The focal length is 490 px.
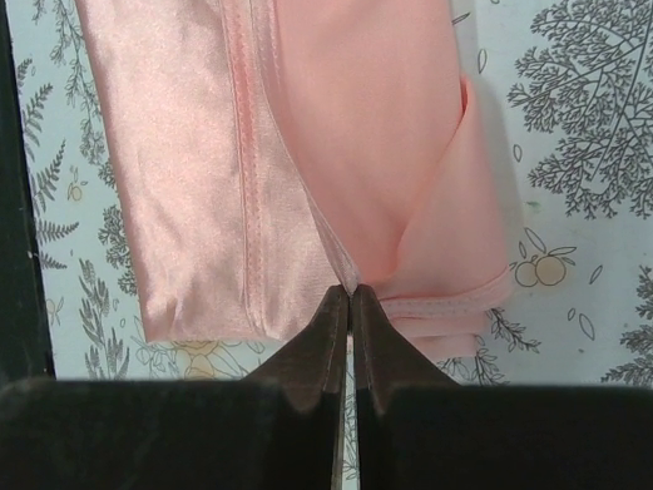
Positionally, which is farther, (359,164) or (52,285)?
(52,285)

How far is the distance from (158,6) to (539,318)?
19.7cm

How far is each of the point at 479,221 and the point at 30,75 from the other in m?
0.25

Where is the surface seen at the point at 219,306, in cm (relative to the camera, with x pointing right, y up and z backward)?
(-4.6, -2.7, -21.8)

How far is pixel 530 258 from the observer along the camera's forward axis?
163 mm

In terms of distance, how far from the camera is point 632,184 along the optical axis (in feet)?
0.48

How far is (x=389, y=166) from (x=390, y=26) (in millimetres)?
46

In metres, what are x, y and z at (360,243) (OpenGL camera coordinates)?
(0.012, 0.000, -0.167)

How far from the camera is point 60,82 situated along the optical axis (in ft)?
0.84

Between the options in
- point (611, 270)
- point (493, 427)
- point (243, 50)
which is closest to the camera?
point (493, 427)

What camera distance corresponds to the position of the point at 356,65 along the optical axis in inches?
6.43

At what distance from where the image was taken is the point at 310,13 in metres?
0.17

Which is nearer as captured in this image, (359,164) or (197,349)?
(359,164)

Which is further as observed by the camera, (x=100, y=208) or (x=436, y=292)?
(x=100, y=208)

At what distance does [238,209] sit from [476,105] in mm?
101

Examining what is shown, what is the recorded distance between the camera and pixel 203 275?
219mm

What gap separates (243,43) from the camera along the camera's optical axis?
0.18m

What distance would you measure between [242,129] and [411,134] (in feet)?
0.22

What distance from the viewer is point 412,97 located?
0.16 meters

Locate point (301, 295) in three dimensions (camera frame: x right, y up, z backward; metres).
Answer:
(-0.009, -0.018, -0.184)

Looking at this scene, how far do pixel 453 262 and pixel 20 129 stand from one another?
251 mm

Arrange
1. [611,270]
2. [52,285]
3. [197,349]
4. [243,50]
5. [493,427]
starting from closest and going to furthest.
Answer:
[493,427], [611,270], [243,50], [197,349], [52,285]

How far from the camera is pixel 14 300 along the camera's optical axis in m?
0.31
